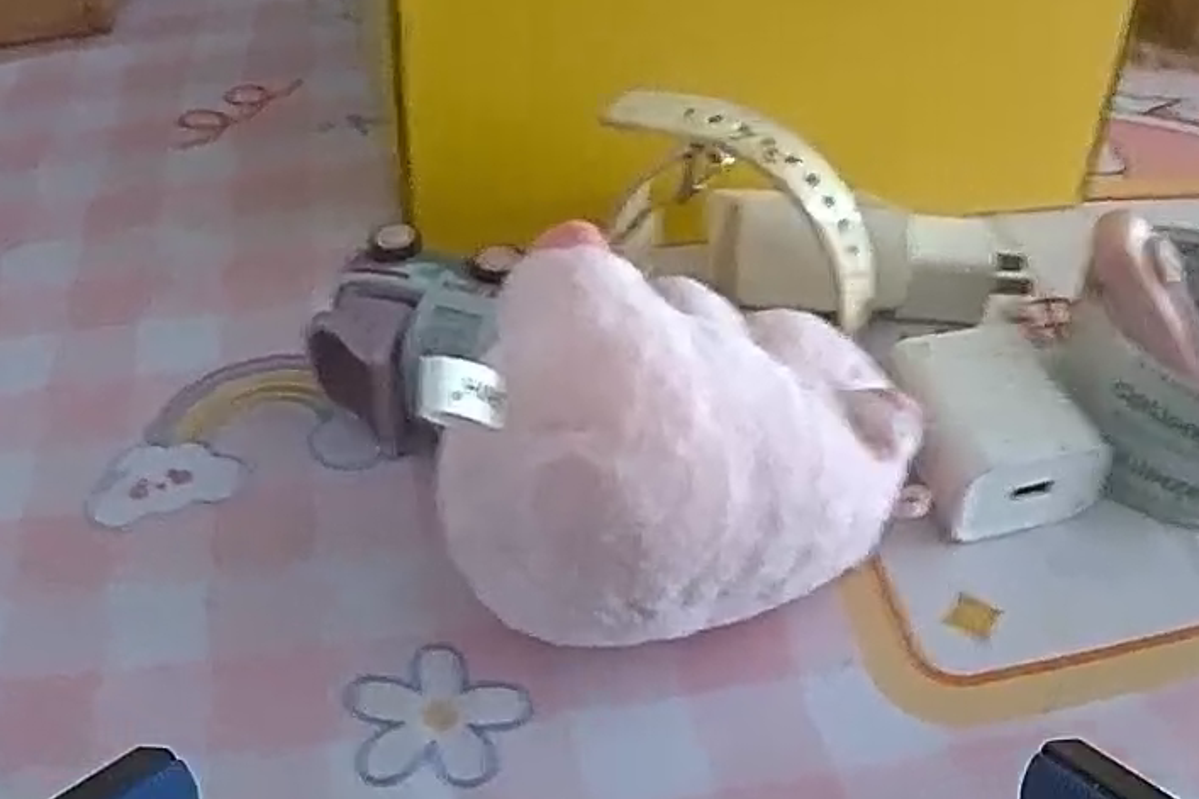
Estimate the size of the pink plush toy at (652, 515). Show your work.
True size ≈ 7.7 cm
Edges: (599, 648), (736, 308)
Apparent size = √((736 − 599)² + (648 − 308)²) = 367 px
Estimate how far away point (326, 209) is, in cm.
40.4
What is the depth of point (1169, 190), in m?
0.439
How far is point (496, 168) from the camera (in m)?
0.358
